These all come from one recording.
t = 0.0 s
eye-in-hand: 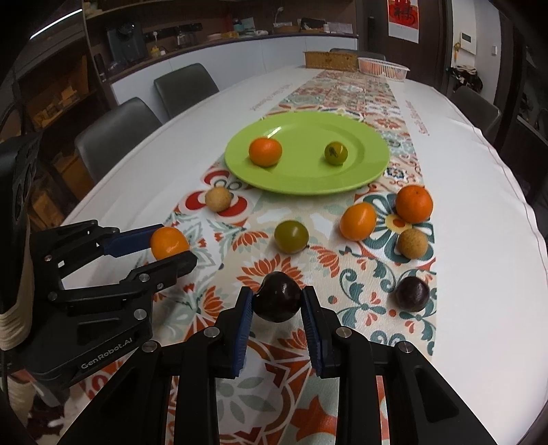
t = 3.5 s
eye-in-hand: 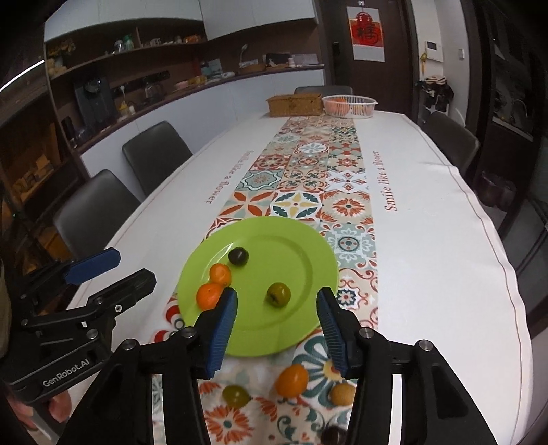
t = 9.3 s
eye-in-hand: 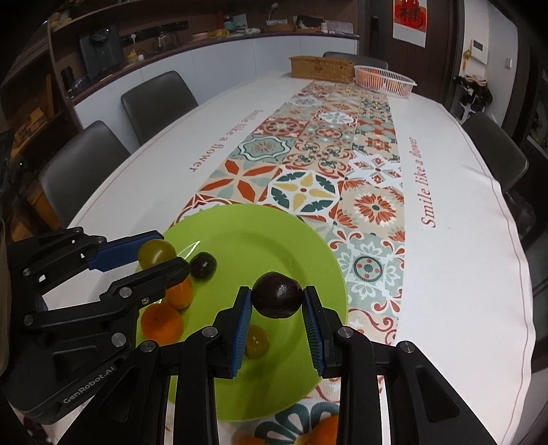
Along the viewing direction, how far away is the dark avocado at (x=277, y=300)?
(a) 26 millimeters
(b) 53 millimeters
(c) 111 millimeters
c
